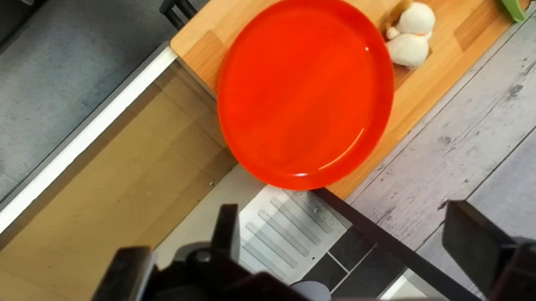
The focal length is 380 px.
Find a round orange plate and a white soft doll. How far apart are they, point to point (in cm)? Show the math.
Round orange plate: pixel (306, 90), depth ≈ 37.2 cm
White soft doll: pixel (409, 35), depth ≈ 36.6 cm
Gap across the image ≈ 11.1 cm
Depth gap = 37.2 - 36.6 = 0.6 cm
Distance = √(gap across the image² + depth gap²) = √(11.1² + 0.6²) = 11.1 cm
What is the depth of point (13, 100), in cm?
78.8
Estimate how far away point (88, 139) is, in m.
0.335
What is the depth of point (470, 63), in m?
0.430
